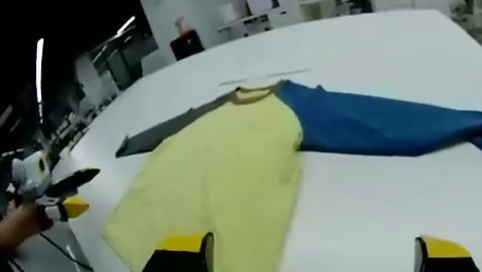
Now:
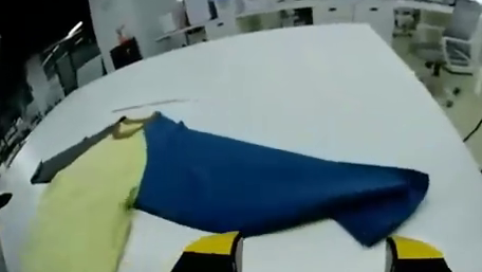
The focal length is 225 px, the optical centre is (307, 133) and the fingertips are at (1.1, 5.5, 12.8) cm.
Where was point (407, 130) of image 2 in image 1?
out of view
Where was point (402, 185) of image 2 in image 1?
out of view
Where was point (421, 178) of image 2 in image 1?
out of view
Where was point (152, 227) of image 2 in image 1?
[329, 161]
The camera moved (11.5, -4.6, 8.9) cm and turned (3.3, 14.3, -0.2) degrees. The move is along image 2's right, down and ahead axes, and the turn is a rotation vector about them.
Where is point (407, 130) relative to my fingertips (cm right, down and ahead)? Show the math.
In image 1: out of view, so can't triangulate
Depth by eye ≈ 25.8 cm
Right of the camera ≈ 12.3 cm
Down from the camera ≈ -0.4 cm
Offset = (right, down, depth) - fingertips = (12.3, -0.4, 25.8) - (1.1, 5.5, 12.8) = (11.2, -5.9, 13.0) cm
Between the fingers? no
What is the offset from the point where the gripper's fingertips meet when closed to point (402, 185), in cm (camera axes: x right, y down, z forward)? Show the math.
In image 1: out of view, so can't triangulate
Depth by eye ≈ 18.5 cm
Right of the camera ≈ 8.4 cm
Down from the camera ≈ 4.7 cm
Offset = (right, down, depth) - fingertips = (8.4, 4.7, 18.5) - (1.1, 5.5, 12.8) = (7.3, -0.8, 5.7) cm
Between the fingers? no
